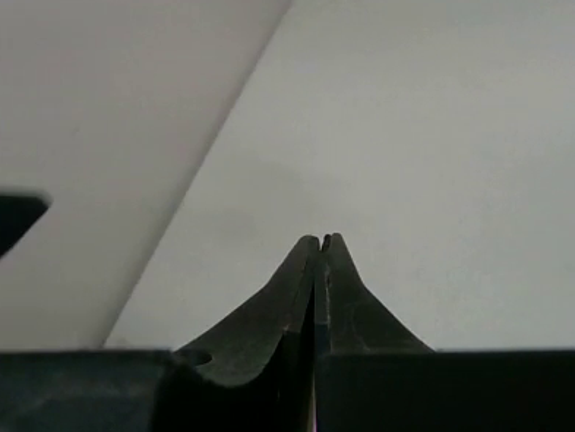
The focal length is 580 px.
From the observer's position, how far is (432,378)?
33mm

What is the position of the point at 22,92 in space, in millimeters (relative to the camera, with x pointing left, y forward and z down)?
(347, 784, -163)

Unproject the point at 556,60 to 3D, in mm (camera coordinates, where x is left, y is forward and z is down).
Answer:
(-256, 517, -147)

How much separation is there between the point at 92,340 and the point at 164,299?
16.5 centimetres

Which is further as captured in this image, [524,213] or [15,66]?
[15,66]

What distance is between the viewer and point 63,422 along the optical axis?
0.110 ft

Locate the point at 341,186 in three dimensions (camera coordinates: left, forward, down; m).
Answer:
(-0.063, 0.660, -0.034)

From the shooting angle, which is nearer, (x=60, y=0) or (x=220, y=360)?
(x=220, y=360)

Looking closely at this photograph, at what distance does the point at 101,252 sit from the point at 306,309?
0.840 meters

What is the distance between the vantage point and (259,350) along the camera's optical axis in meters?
0.079

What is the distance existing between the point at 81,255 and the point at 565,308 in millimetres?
676

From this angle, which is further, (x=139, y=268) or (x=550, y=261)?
(x=139, y=268)

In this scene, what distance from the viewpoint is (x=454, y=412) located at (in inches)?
1.25

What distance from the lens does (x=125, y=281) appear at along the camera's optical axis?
3.007 ft

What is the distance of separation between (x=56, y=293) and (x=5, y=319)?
2.76 inches

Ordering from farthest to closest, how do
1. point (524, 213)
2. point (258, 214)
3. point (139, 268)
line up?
point (139, 268)
point (258, 214)
point (524, 213)

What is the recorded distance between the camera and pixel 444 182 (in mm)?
556

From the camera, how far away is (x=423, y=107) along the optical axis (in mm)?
620

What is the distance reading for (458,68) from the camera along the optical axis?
0.605m

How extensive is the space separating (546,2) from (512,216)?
0.241 m

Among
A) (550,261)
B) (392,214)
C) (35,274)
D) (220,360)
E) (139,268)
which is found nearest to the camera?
(220,360)

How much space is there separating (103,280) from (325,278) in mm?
840

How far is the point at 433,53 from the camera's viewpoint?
645mm
